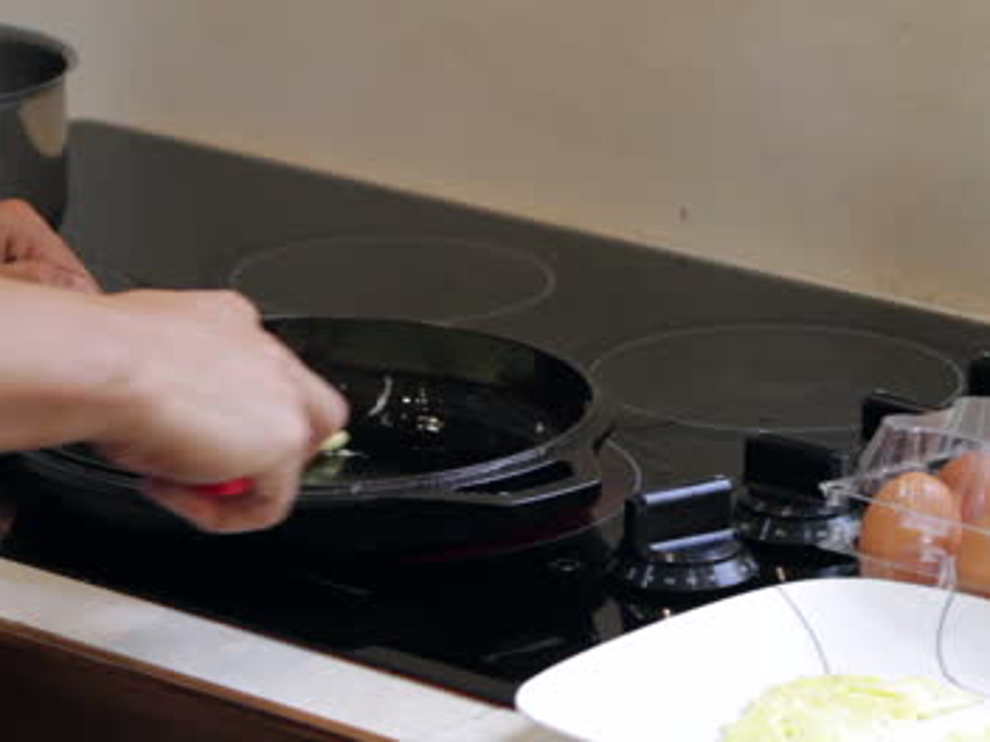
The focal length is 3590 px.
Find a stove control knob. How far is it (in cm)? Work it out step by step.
Pixel: (682, 541)
Opposite edges: (617, 552), (735, 538)
Size in the image = √((735 - 617)² + (552 - 538)²) = 119 px
Real size ≈ 5.4 cm
Distance from the camera = focal length · real size / size in the image = 3590 · 5.4 / 119 = 162.9 cm
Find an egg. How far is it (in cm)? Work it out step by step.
Pixel: (909, 529)
Opposite edges: (884, 577), (937, 479)
Size in the image = √((937 - 884)² + (577 - 479)²) = 111 px
Real size ≈ 4.9 cm
Distance from the camera = focal length · real size / size in the image = 3590 · 4.9 / 111 = 158.5 cm
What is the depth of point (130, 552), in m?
1.668
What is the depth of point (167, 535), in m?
1.637
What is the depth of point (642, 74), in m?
2.142
